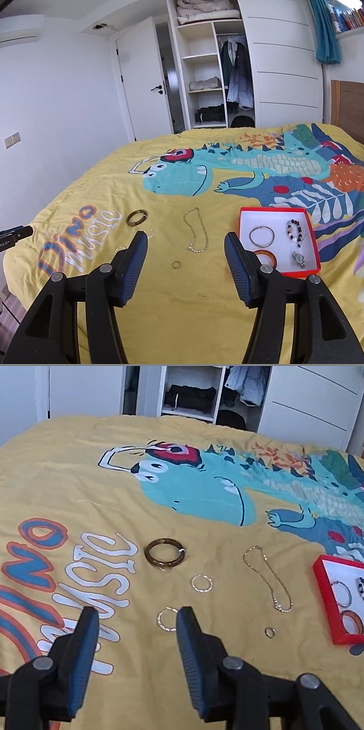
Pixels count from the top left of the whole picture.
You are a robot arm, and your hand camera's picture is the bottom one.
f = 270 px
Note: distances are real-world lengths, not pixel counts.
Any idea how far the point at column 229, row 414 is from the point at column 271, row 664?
202.9 centimeters
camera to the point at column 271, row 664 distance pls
37.3 centimeters
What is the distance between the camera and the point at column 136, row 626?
37.3 centimeters
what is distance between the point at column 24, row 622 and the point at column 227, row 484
66.4 centimeters
